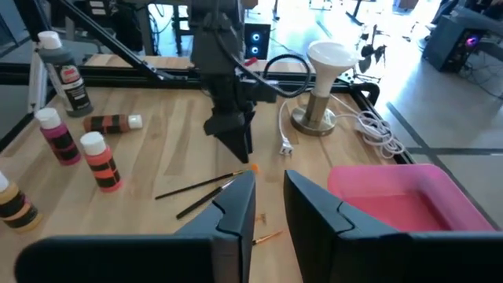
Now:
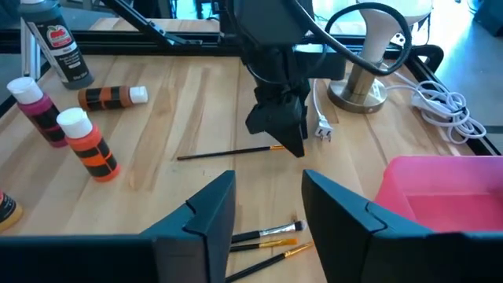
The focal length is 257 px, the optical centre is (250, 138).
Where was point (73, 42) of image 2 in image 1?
[80, 78]
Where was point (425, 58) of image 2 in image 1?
[367, 93]
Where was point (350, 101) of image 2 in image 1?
[308, 127]
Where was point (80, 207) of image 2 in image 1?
[91, 213]
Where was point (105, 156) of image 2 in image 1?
[113, 170]
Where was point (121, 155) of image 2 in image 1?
[122, 170]
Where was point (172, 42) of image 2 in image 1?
[162, 78]
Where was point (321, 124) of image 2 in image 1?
[284, 145]
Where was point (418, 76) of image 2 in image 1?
[361, 107]
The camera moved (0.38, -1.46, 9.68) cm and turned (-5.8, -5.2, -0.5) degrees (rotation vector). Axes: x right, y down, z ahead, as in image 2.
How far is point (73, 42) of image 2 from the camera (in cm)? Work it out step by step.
In image 1: (80, 78)
Lens distortion: small
Without the rotation = (80, 78) rotated by (5.8, 5.2, 0.5) degrees = (108, 52)
Disparity in x = 108 - 73 = 35 px
Pixels from centre = 108 - 250 = -142 px
Depth = (focal length × move right - pixels from centre × move ahead) / disparity = (257 × 0.38 - (-142) × 9.68) / 35 = (97.66 - (-1374.56)) / 35 = 1472.22 / 35 = 42.1 cm
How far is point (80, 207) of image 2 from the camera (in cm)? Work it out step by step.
In image 1: (91, 213)
Lens distortion: small
Without the rotation = (91, 213) rotated by (5.8, 5.2, 0.5) degrees = (124, 181)
Disparity in x = 124 - 80 = 44 px
Pixels from centre = 124 - 250 = -126 px
Depth = (focal length × move right - pixels from centre × move ahead) / disparity = (257 × 0.38 - (-126) × 9.68) / 44 = (97.66 - (-1219.68)) / 44 = 1317.34 / 44 = 29.9 cm
